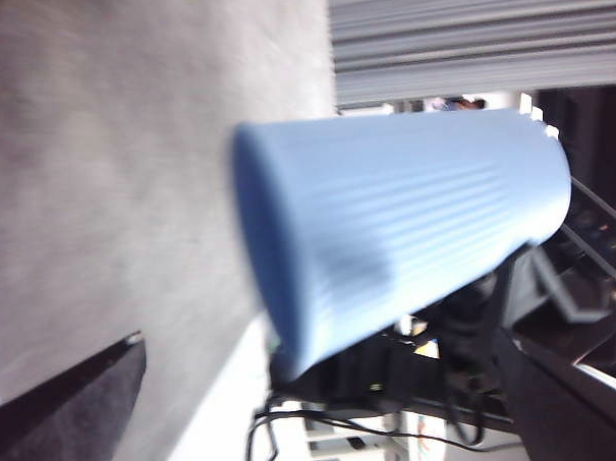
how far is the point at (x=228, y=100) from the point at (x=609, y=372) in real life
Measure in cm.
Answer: roughly 36.3 centimeters
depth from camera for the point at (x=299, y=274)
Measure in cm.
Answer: I'd say 12.6 centimeters.
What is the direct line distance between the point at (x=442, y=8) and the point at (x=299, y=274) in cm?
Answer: I'd say 162.3 centimeters.
